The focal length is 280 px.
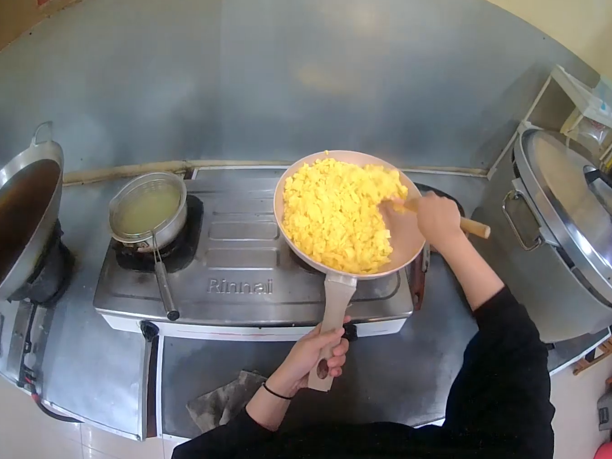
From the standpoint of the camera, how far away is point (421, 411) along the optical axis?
1.598 feet

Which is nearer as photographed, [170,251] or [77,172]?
[170,251]

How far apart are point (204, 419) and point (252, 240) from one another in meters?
0.406

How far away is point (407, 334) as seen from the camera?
0.592 meters

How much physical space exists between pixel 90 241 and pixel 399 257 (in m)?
0.894

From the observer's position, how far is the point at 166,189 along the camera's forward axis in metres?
0.594

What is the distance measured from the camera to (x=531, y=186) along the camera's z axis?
359mm

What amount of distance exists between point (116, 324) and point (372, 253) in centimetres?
58.9

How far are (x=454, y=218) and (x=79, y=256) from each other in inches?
39.04

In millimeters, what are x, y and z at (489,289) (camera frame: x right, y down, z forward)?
(254, 85, 324)

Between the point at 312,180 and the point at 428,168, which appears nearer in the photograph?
the point at 312,180

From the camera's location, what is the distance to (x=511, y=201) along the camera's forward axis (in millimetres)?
393

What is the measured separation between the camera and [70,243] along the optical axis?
2.242 ft

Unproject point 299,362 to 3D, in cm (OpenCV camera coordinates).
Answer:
(-1.1, 17.6, 34.3)

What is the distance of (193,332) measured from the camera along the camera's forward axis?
0.531 meters

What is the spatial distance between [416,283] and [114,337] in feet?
2.478

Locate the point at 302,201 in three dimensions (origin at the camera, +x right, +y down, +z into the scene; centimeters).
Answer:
(-0.7, -5.4, 54.7)

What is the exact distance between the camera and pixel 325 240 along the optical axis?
0.512 m

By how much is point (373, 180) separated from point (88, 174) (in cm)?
100.3

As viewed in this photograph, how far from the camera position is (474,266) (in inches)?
13.70
